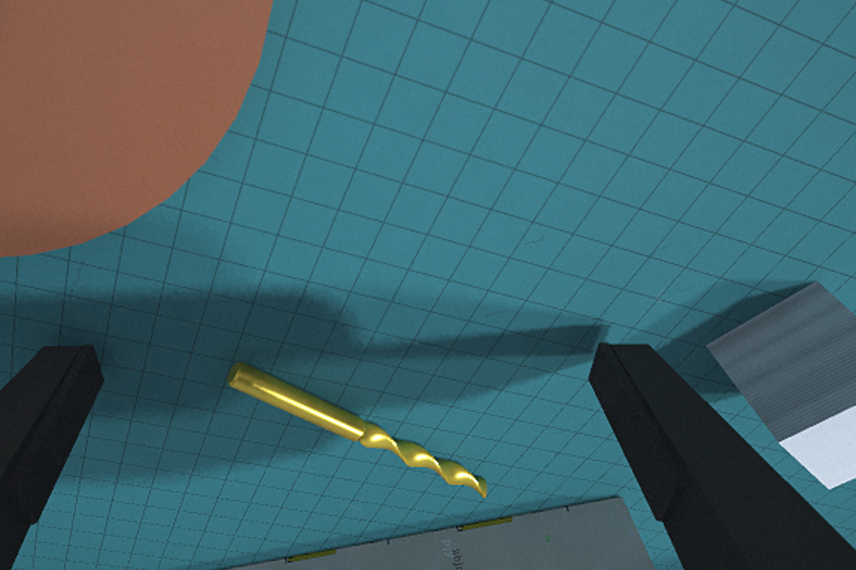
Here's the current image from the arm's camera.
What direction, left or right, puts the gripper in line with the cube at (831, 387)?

Right

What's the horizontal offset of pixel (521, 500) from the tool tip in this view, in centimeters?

Right: 5 centimeters

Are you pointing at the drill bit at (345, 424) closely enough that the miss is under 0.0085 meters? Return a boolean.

False

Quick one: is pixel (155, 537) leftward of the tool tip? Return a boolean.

True

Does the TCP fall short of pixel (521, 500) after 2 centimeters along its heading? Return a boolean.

False

